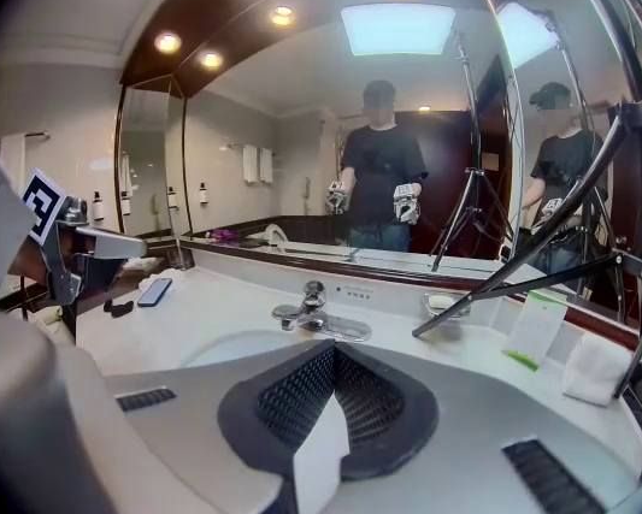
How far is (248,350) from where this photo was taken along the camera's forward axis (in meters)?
0.389

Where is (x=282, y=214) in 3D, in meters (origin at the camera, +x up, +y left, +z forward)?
(0.522, 0.486, 2.223)

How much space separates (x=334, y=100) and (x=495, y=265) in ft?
7.022

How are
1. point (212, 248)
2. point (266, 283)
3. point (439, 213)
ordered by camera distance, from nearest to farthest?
point (266, 283)
point (212, 248)
point (439, 213)

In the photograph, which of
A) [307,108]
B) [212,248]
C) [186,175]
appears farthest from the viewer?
[307,108]

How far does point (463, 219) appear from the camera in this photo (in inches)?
19.18

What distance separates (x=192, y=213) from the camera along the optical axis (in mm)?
1290

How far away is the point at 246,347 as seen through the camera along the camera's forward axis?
1.314ft

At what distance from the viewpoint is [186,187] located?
120.4cm

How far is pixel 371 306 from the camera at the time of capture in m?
0.469

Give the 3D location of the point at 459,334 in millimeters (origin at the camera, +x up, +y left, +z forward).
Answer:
(-189, -324, 347)

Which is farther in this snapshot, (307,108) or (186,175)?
(307,108)

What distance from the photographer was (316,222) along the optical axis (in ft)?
6.986

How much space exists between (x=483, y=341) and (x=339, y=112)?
248.6 cm

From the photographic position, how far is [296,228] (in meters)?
2.228

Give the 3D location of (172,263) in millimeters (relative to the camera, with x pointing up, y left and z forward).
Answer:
(-42, 810, 858)

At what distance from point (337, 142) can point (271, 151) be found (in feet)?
2.844

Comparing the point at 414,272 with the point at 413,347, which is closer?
the point at 413,347

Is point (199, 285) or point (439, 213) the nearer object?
point (199, 285)

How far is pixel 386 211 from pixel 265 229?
1.393m

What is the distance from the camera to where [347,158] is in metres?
1.031

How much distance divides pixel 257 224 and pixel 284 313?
1645 millimetres

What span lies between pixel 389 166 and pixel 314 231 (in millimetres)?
1351
